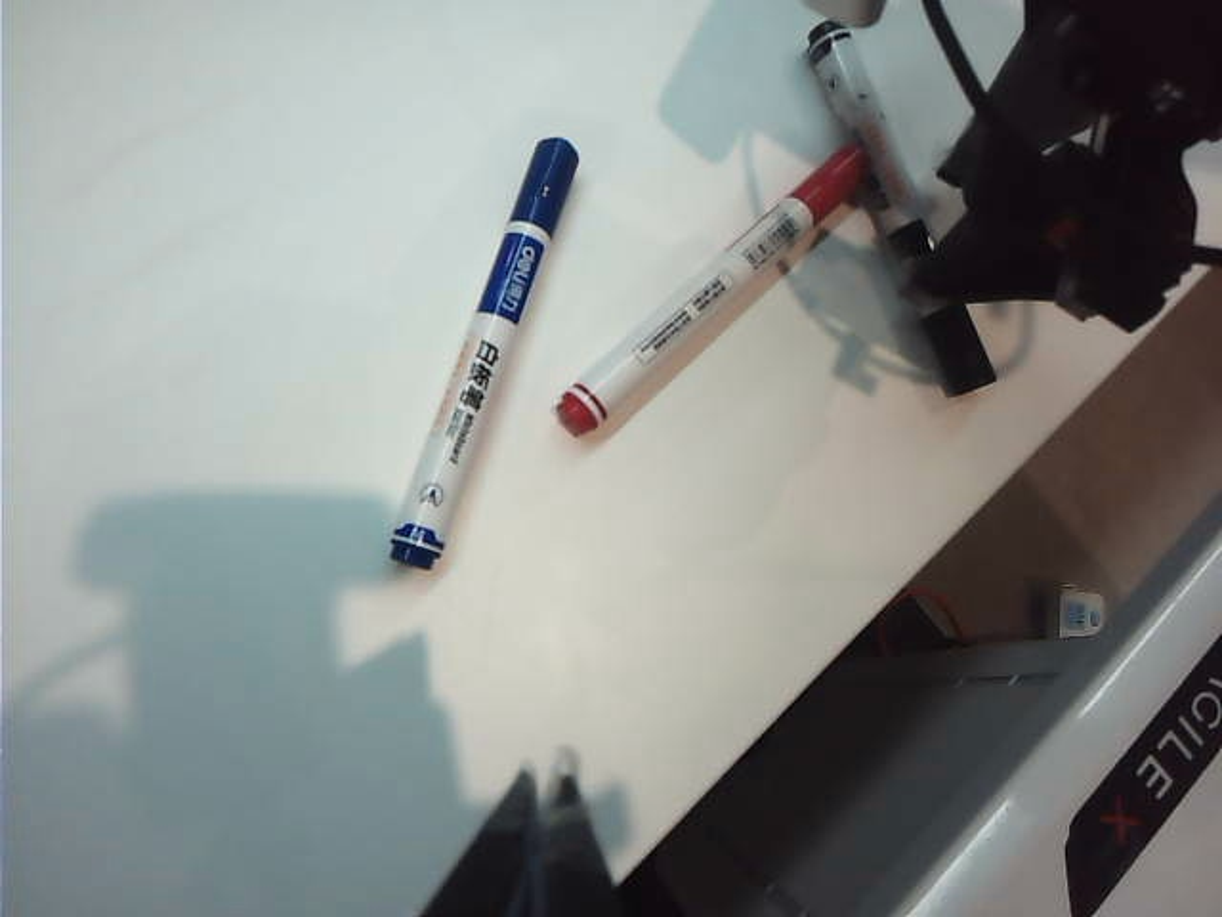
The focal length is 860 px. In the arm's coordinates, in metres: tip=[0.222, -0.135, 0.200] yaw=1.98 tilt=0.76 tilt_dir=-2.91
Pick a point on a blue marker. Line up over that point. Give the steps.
Blue marker: at (417, 543)
Spot straight below the gripper: (496, 717)
Offset right in the picture ≈ -0.026 m
Offset up in the picture ≈ 0.050 m
Picture right, in the arm's axes = (cos(yaw), sin(yaw)) = (cos(1.98), sin(1.98)) = (-0.398, 0.917)
Picture up, in the arm's axes = (-sin(yaw), cos(yaw)) = (-0.917, -0.398)
Move = offset right · picture right + offset up · picture up = -0.026 · (-0.398, 0.917) + 0.050 · (-0.917, -0.398) = (-0.036, -0.044) m
Goal = tip + move = (0.222, -0.135) + (-0.036, -0.044) = (0.186, -0.179) m
Length of the move = √((-0.036)² + (-0.044)²) = 0.057 m
Lined up before moving (within 0.02 m)? 0.057 ≥ 0.02, so no
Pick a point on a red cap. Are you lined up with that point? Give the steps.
Red cap: at (829, 186)
Spot straight below the gripper: (496, 717)
Offset right in the picture ≈ 0.105 m
Offset up in the picture ≈ 0.182 m
Picture right, in the arm's axes = (cos(yaw), sin(yaw)) = (cos(1.98), sin(1.98)) = (-0.398, 0.917)
Picture up, in the arm's axes = (-sin(yaw), cos(yaw)) = (-0.917, -0.398)
Move = offset right · picture right + offset up · picture up = 0.105 · (-0.398, 0.917) + 0.182 · (-0.917, -0.398) = (-0.209, 0.024) m
Goal = tip + move = (0.222, -0.135) + (-0.209, 0.024) = (0.013, -0.111) m
Length of the move = √((-0.209)² + 0.024²) = 0.210 m
Lined up (within 0.02 m)? 0.210 ≥ 0.02, so no
